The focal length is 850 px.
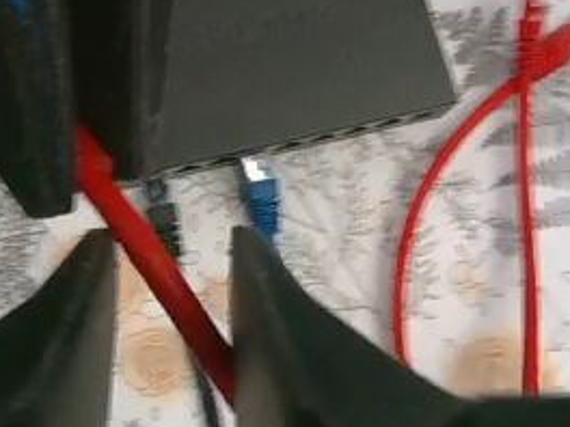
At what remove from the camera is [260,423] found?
9.9 centimetres

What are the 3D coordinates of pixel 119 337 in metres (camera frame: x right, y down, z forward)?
(-0.068, 0.051, 0.349)

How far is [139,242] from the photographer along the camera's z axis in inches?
5.53

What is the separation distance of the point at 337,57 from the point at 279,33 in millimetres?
26

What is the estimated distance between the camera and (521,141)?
14.86 inches

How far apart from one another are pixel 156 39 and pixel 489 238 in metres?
0.268

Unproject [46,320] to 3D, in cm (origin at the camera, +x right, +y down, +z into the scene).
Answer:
(-2.8, 1.3, 9.8)

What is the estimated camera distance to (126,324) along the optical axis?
35.0 cm

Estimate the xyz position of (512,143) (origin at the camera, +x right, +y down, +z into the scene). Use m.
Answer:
(0.099, -0.031, 0.384)

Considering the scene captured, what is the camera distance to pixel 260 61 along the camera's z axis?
1.145ft

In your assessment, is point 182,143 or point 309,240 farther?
point 309,240

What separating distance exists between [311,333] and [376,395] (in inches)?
0.76

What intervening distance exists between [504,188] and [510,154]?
1.6 cm

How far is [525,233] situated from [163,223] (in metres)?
0.154

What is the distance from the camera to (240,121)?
344 millimetres

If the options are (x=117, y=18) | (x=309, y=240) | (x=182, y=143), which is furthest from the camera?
(x=309, y=240)

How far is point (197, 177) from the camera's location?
1.191 ft

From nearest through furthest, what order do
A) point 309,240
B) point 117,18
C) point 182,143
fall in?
point 117,18, point 182,143, point 309,240

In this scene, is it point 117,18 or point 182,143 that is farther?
point 182,143

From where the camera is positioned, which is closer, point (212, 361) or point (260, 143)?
point (212, 361)

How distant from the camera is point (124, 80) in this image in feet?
0.445

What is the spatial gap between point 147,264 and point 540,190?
27.6 cm

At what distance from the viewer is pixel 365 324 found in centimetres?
36.3
